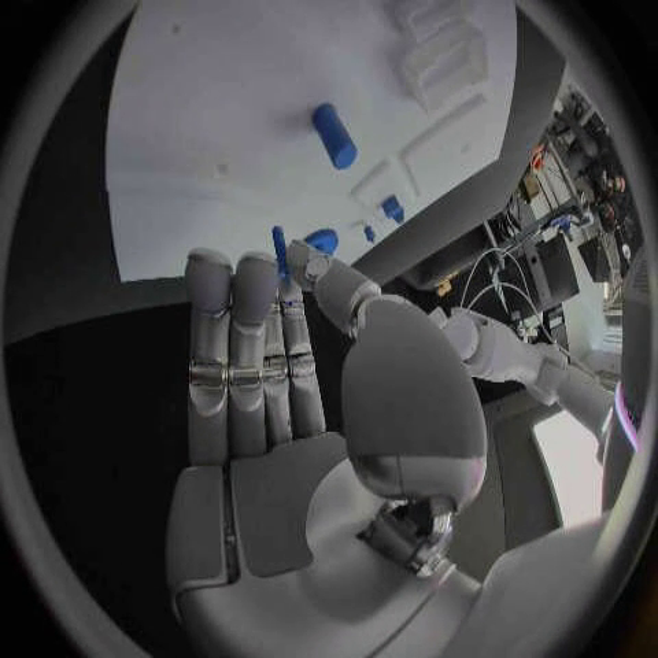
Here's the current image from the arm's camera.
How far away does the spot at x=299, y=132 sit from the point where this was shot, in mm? Somewhere near 110 mm.
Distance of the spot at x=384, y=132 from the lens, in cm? 12.8 cm from the camera.
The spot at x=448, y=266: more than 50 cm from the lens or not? Yes.
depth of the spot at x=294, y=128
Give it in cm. Estimated at 10.5 cm.
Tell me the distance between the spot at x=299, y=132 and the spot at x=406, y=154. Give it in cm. Around 12.4 cm.
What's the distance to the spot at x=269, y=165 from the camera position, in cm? It's 12.6 cm away.
